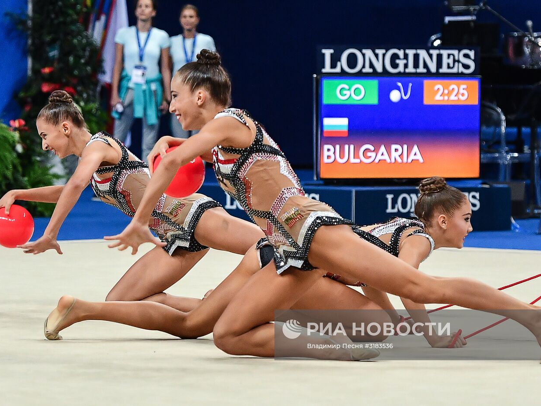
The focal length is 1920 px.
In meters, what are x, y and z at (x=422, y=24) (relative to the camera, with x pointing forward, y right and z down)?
(30.07, 2.39, -2.79)

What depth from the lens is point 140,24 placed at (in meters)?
19.1

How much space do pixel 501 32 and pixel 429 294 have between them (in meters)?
23.4

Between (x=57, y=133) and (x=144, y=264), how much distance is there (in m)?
0.73

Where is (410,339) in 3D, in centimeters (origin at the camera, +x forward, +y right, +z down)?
(791, 58, 56)

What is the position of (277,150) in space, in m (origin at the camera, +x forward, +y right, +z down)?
(7.11, 0.03, -0.19)

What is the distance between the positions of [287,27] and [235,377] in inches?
929

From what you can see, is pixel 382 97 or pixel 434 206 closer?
pixel 434 206

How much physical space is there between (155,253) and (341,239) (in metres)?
2.23

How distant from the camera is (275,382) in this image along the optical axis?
20.3ft

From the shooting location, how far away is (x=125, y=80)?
765 inches

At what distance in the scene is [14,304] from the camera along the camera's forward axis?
9573mm

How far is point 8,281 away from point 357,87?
5507mm

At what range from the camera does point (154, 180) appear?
259 inches

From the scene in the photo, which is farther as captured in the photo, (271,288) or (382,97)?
(382,97)

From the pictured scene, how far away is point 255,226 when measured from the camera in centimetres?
852

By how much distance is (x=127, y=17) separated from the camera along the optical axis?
25691mm

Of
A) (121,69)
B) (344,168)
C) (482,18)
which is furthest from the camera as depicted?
(482,18)

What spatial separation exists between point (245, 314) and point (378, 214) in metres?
8.96

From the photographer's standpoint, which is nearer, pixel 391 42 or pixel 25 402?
pixel 25 402

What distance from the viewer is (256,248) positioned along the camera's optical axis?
7652 millimetres

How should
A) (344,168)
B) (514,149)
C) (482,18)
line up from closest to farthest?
1. (344,168)
2. (514,149)
3. (482,18)

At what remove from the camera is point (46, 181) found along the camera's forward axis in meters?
18.9
